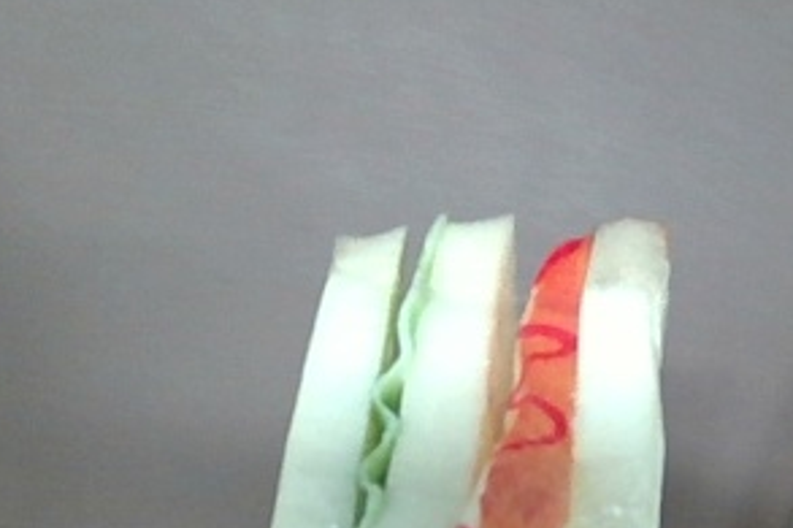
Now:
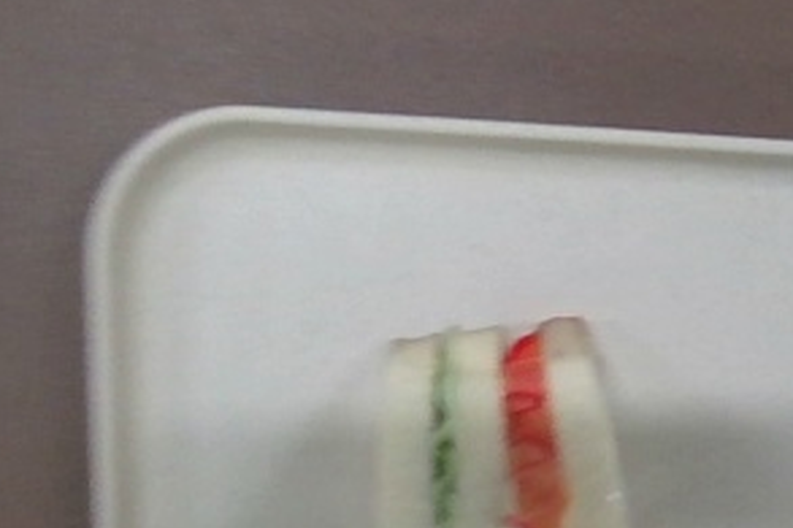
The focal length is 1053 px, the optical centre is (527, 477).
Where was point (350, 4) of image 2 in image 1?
out of view
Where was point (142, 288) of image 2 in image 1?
out of view
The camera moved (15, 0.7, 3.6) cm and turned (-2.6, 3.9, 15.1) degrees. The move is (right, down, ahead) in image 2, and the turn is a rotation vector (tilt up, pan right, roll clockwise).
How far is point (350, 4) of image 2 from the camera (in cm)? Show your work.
In image 1: out of view, so can't triangulate
Estimated depth ≈ 23.9 cm
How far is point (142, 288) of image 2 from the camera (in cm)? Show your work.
In image 1: out of view, so can't triangulate
Estimated depth ≈ 24.2 cm
